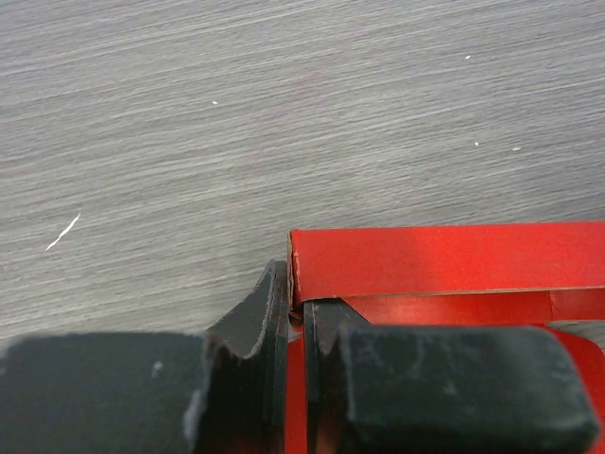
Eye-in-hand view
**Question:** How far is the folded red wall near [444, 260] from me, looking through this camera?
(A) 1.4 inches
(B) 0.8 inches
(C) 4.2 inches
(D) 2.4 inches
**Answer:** (C)

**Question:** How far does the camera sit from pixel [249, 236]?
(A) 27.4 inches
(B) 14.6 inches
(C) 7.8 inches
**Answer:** (C)

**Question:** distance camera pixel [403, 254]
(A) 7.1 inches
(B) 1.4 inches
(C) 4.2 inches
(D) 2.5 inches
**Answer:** (C)

